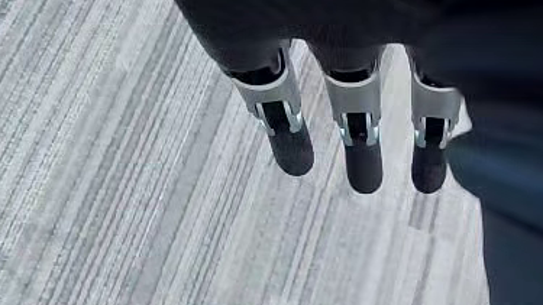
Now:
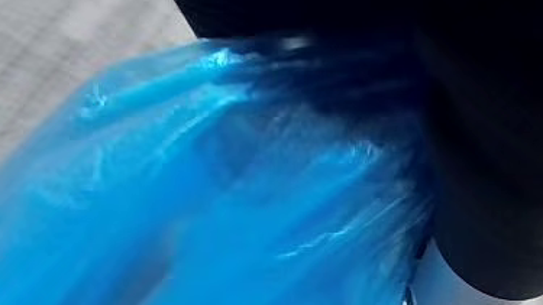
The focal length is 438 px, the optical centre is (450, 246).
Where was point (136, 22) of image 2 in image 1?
out of view
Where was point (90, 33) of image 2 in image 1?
out of view
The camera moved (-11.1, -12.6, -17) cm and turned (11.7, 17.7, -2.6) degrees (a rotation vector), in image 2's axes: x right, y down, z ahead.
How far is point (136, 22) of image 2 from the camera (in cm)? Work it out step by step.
In image 1: out of view, so can't triangulate
Depth by eye ≈ 70.6 cm
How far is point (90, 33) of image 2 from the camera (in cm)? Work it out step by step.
In image 1: out of view, so can't triangulate
Depth by eye ≈ 65.6 cm
